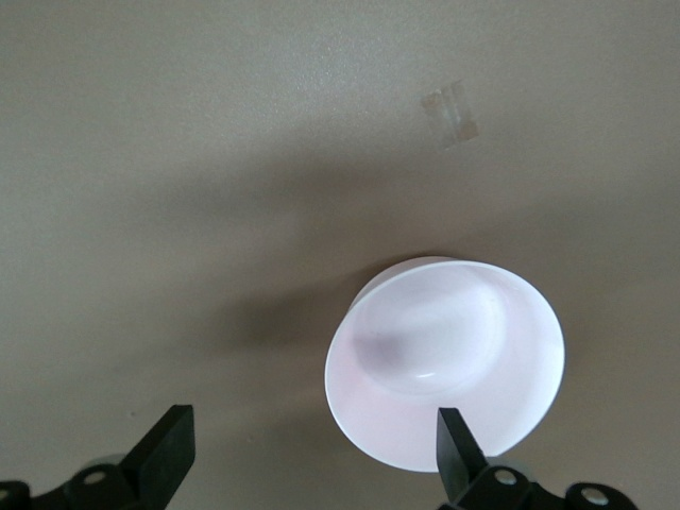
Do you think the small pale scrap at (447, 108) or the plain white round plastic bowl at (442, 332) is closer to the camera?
The small pale scrap.
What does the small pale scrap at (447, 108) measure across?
About 0.9 inches.
